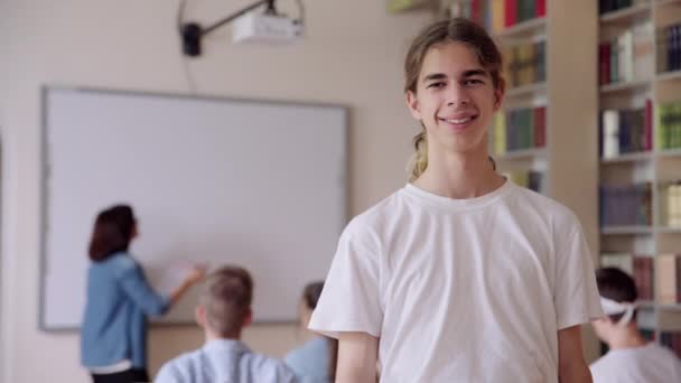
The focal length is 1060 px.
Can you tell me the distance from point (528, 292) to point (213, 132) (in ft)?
15.5

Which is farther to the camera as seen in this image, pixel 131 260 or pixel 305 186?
pixel 305 186

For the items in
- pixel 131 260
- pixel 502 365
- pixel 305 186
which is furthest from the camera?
pixel 305 186

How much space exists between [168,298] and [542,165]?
2.28 m

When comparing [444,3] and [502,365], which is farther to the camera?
[444,3]

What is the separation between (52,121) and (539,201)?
4.54 m

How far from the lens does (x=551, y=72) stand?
5.70m

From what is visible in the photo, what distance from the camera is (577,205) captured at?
5785mm

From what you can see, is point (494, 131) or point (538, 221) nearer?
point (538, 221)

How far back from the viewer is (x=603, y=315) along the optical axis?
1658mm

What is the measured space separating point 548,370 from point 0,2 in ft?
16.0

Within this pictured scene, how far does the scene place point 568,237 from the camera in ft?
5.26

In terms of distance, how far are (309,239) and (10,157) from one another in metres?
1.80

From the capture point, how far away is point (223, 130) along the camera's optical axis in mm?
6172

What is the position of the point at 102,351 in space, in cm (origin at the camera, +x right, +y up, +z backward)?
(-122, -82, -545)

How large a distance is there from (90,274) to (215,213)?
923 millimetres

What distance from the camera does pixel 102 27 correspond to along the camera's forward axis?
5918 mm

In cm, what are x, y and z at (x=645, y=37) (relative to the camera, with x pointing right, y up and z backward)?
(160, 81, -556)

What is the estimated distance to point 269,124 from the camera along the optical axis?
248 inches

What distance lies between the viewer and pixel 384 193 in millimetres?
6684

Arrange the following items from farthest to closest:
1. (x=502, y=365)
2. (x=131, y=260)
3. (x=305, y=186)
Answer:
1. (x=305, y=186)
2. (x=131, y=260)
3. (x=502, y=365)

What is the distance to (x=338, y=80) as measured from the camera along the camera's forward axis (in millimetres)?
6547

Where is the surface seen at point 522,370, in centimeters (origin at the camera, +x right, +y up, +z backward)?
(26, -26, -152)
